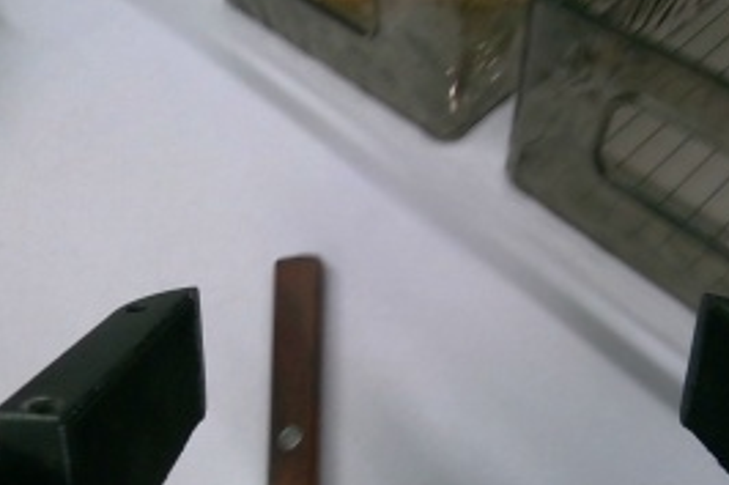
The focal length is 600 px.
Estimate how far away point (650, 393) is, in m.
0.168
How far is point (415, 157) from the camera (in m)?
0.222
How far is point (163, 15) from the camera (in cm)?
28.4
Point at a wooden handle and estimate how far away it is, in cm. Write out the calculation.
Location: (297, 354)
Edge pixels: (272, 421), (318, 422)
Size in the image = √((318 − 272)² + (422 − 421)²) = 46 px
Actual size ≈ 1.3 cm
Depth = focal length × actual size ÷ size in the image = 600 × 1.3 ÷ 46 = 17.0 cm
